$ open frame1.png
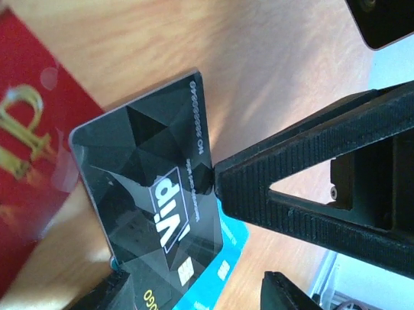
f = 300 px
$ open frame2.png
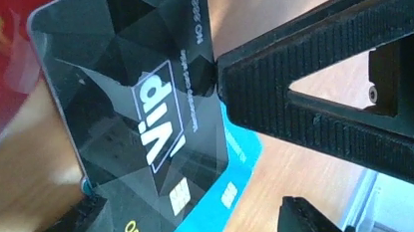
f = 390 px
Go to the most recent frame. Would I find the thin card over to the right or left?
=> Left
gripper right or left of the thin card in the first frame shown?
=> Right
